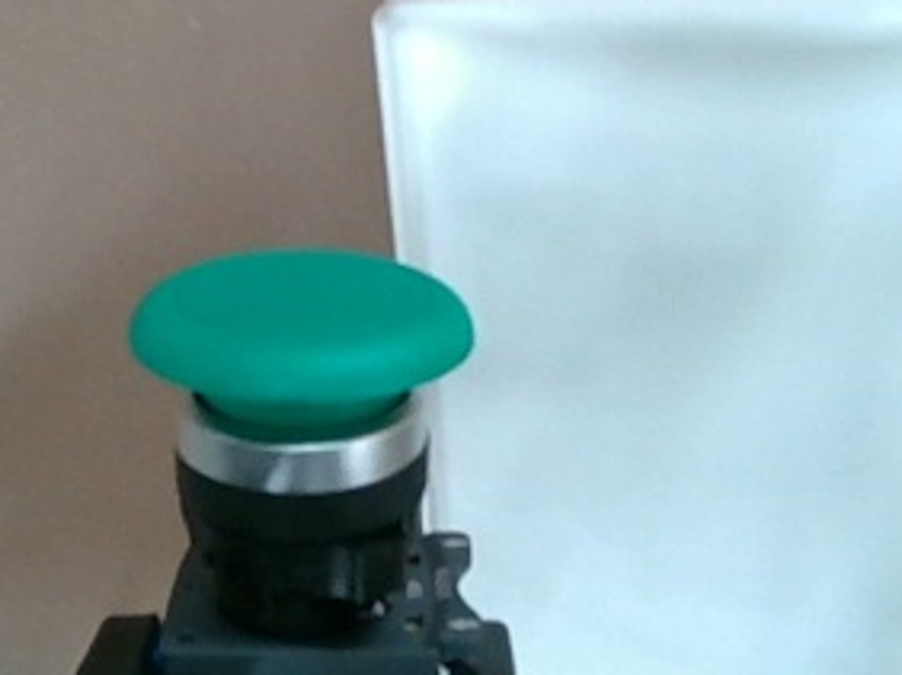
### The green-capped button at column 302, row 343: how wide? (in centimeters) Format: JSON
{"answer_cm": 3.8}

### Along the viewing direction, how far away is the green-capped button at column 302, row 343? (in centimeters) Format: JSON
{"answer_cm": 13.5}

